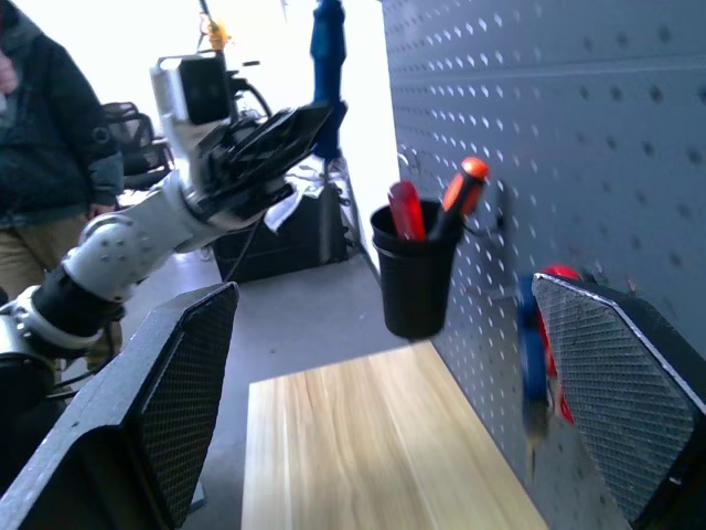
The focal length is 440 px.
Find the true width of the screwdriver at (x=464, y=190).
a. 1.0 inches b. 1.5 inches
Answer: a.
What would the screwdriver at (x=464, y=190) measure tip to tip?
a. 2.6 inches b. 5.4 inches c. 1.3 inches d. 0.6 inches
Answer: a.
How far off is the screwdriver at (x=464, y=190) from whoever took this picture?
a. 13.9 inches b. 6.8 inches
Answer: a.
